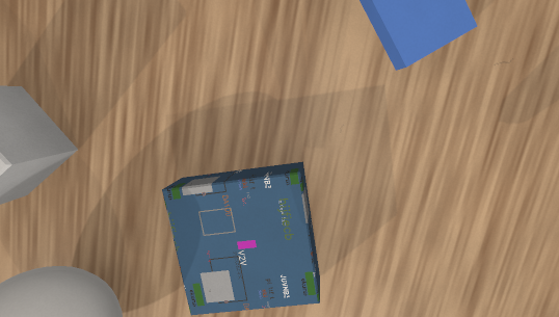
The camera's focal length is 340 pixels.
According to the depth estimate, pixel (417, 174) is 6.6 inches from the camera.
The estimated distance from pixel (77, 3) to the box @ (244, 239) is 5.5 inches.
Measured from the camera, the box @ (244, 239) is 6.3 inches away.
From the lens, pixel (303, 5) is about 6.3 inches away.
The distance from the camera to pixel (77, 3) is 6.8 inches.
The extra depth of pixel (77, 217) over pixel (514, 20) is 1.9 inches.
